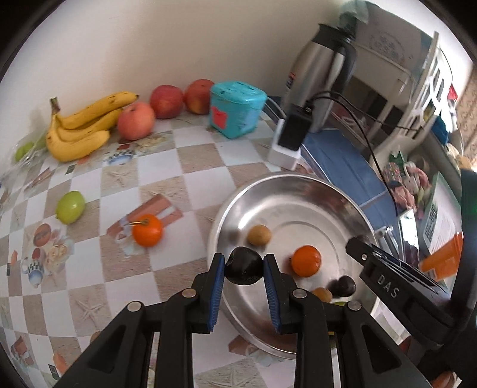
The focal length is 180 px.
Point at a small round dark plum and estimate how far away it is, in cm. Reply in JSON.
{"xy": [244, 266], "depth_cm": 12.1}
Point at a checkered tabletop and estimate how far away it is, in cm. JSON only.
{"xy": [194, 185], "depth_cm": 24.5}
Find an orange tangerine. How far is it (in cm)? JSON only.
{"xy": [306, 260], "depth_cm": 18.6}
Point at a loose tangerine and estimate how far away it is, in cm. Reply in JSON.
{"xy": [148, 230], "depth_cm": 17.2}
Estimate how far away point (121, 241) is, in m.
0.186
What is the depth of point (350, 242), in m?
0.164
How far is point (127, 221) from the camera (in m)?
0.201
